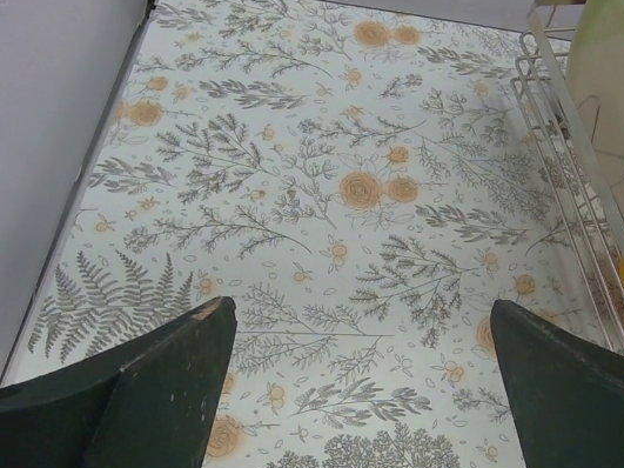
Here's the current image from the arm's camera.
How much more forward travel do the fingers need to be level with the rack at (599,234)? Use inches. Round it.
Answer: Approx. 8 in.
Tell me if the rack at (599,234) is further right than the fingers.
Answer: Yes.
